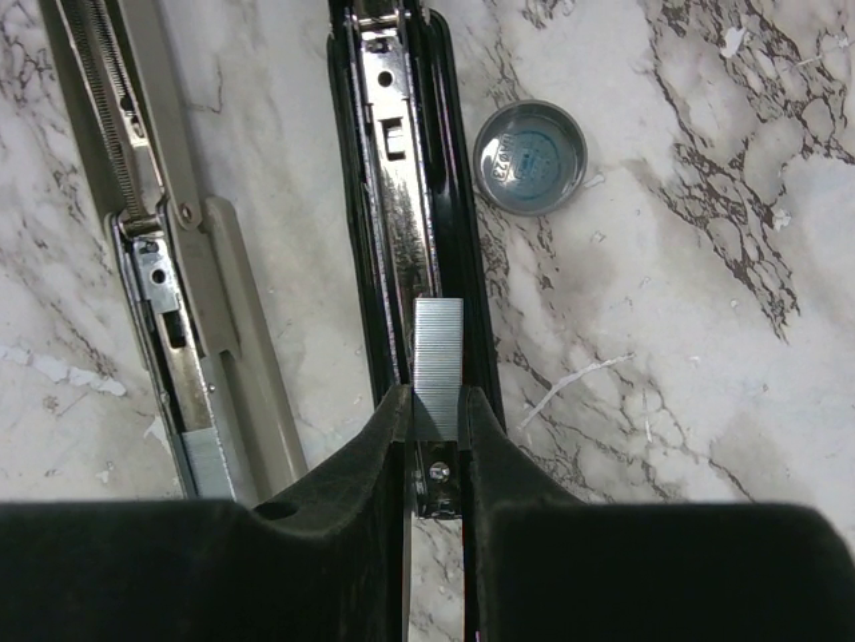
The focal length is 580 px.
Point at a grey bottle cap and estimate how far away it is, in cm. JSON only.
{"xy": [528, 141], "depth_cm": 16.5}
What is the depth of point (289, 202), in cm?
18.5
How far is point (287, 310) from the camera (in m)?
0.191
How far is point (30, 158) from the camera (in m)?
0.187
